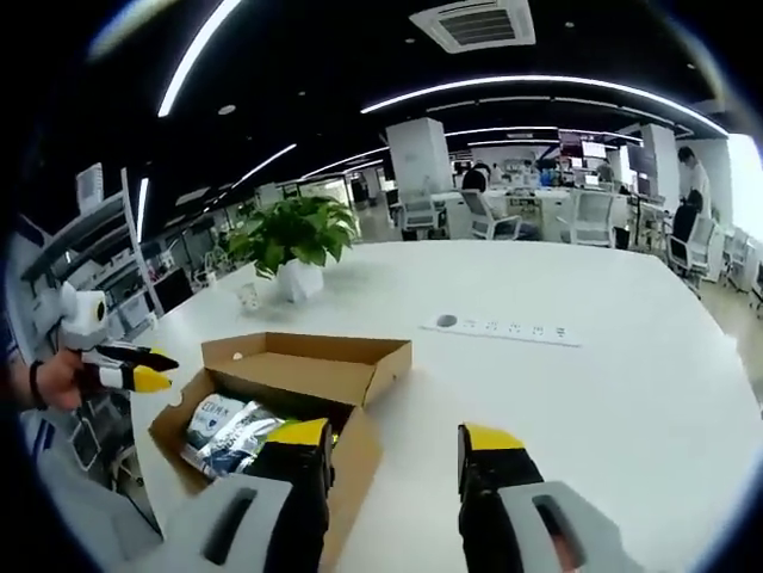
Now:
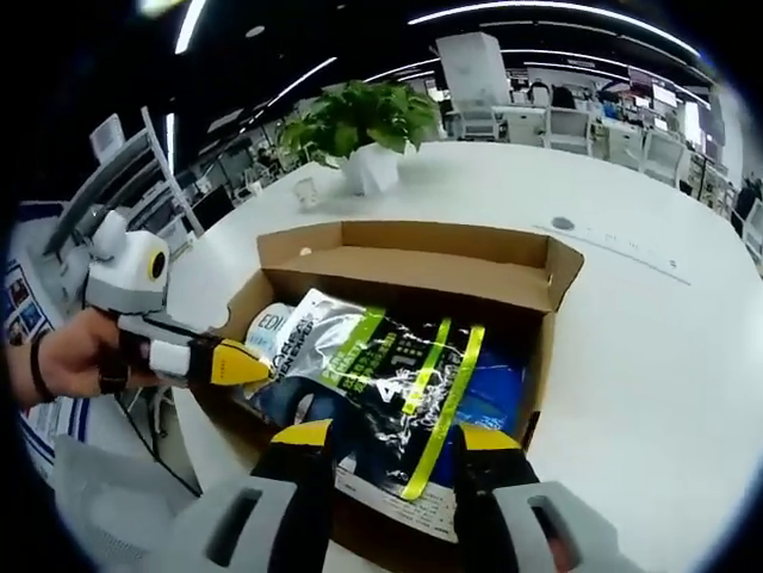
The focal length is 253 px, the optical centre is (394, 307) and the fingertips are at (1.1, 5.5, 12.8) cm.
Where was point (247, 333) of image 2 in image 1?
[194, 413]
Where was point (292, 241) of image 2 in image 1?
[228, 347]
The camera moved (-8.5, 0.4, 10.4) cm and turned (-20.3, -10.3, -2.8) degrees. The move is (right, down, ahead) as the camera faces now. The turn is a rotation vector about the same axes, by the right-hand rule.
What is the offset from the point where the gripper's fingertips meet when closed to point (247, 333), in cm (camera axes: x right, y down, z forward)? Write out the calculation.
Match in image 1: (194, 413)
Lens distortion: too large to triangulate
Depth by eye ≈ 23.6 cm
Right of the camera ≈ -15.6 cm
Down from the camera ≈ 2.7 cm
From the fingertips = (right, down, depth) − fingertips = (-15.6, 2.7, 23.6) − (1.1, 5.5, 12.8) = (-16.7, -2.8, 10.8) cm
If I closed now, would that point be between the fingertips? no
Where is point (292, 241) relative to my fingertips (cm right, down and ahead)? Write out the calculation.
Match in image 1: (228, 347)
Lens distortion: too large to triangulate
Depth by eye ≈ 30.1 cm
Right of the camera ≈ -13.2 cm
Down from the camera ≈ -8.6 cm
From the fingertips = (right, down, depth) − fingertips = (-13.2, -8.6, 30.1) − (1.1, 5.5, 12.8) = (-14.3, -14.1, 17.3) cm
If I closed now, would that point be between the fingertips? no
